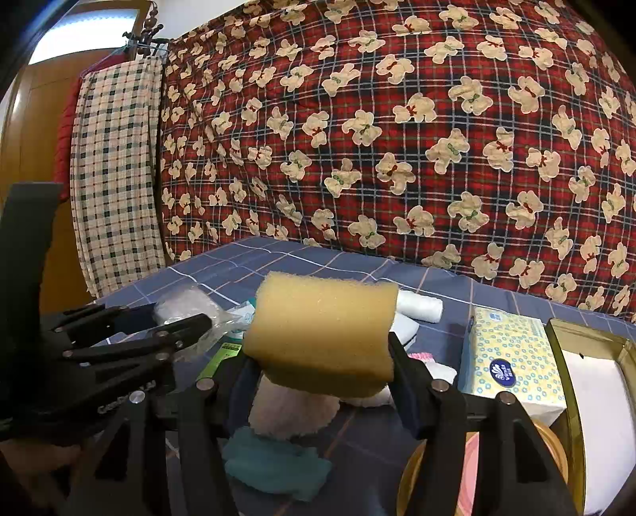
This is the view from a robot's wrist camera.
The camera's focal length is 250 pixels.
Operator: Need to know how much deeper the surface at (352, 187) is than the bear-print quilt at (398, 139). Answer in a sentence.
Robot: The depth gap between the bear-print quilt at (398, 139) and the farther surface at (352, 187) is 0.085 m.
Operator: Find the depth of the yellow sponge at (322, 337). Answer in a sentence.
Robot: In this image, the depth of the yellow sponge at (322, 337) is roughly 0.093 m.
Operator: Work out how far the surface at (435, 387) is from the camera's viewpoint. Answer in a sentence.
Robot: The scene depth at the surface at (435, 387) is 0.070 m.
Operator: Which of the surface at (175, 459) and the surface at (272, 137) is at the greater distance from the camera? Answer in a sentence.
Robot: Of the two, the surface at (175, 459) and the surface at (272, 137), the farther is the surface at (272, 137).
Operator: Guess how far the surface at (222, 394) is from the lens. Answer in a sentence.
Robot: Looking through the camera, the surface at (222, 394) is about 0.069 m away.
Operator: Could you work out the distance between the yellow sponge at (322, 337) and the surface at (222, 394)? Answer in a sentence.
Robot: Going straight from the yellow sponge at (322, 337) to the surface at (222, 394) covers 0.044 m.
Operator: So how far is the surface at (352, 187) from the bear-print quilt at (398, 139)? Answer in a sentence.
Robot: The distance from the surface at (352, 187) to the bear-print quilt at (398, 139) is 0.129 m.
